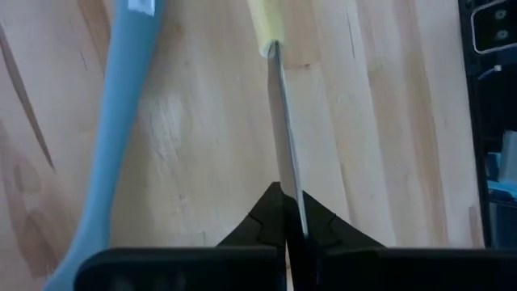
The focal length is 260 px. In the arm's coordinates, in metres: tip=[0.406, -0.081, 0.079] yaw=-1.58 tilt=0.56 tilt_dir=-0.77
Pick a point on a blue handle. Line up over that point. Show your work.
Blue handle: pixel (135, 31)
Going straight down, the gripper lands at: (236, 181)
Offset right in the image ≈ -0.061 m
Offset up in the image ≈ 0.077 m
Image right, in the arm's axes = (cos(yaw), sin(yaw)) = (cos(-1.58), sin(-1.58)) = (-0.009, -1.000)
Image up, in the arm's axes = (-sin(yaw), cos(yaw)) = (1.000, -0.009)
Move = offset right * image right + offset up * image up = -0.061 * (-0.009, -1.000) + 0.077 * (1.000, -0.009) = (0.078, 0.060) m
Goal = tip + move = (0.406, -0.081) + (0.078, 0.060) = (0.484, -0.021) m
Distance to move = sqrt(0.078^2 + 0.060^2) = 0.098 m
Lined up before the move (within 0.02 m)? 0.098 >= 0.02, so no
